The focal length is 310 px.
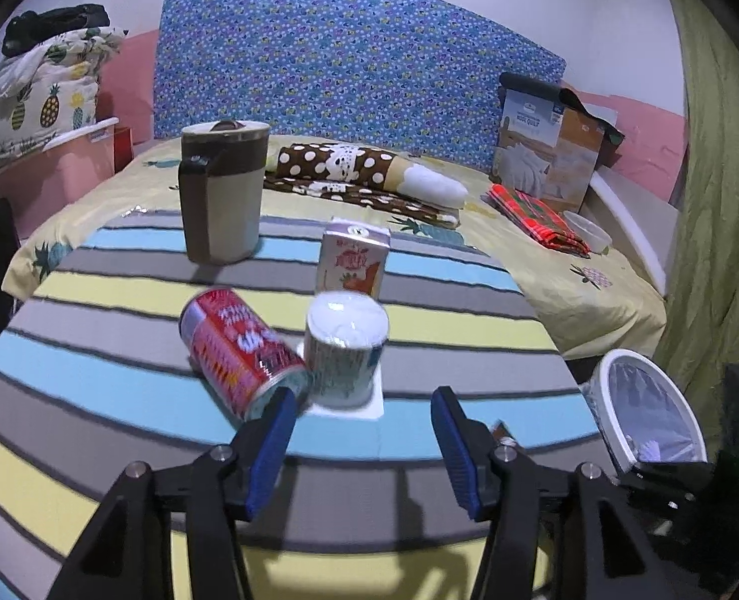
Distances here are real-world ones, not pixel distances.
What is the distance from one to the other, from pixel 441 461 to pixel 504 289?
252mm

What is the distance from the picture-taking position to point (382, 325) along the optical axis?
169 millimetres

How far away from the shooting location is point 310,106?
3.640 feet

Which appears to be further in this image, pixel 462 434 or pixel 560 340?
pixel 560 340

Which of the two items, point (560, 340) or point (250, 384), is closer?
point (250, 384)

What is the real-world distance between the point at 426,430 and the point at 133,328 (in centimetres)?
23.6

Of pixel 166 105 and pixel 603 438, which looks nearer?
pixel 603 438

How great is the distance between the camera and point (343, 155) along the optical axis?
656mm

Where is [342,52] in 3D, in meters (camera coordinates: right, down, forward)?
(-0.103, -1.037, 0.971)

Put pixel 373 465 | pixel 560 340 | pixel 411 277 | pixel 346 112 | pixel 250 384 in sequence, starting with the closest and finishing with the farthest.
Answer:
pixel 250 384, pixel 373 465, pixel 411 277, pixel 560 340, pixel 346 112

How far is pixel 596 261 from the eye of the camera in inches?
32.94

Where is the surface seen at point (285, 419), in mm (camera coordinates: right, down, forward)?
(-30, 42, 100)

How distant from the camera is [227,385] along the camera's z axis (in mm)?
143

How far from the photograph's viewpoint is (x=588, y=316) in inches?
23.60

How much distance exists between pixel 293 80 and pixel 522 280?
46.08 inches

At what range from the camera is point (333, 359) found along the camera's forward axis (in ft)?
0.525

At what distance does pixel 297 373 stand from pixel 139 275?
220 millimetres

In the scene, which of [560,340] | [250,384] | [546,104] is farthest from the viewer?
[546,104]

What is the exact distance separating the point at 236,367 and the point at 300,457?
0.063 metres

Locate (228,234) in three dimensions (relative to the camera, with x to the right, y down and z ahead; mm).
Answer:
(-134, -64, 269)

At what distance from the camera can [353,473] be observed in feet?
0.501

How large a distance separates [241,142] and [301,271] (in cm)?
13.9

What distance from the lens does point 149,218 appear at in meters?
0.337
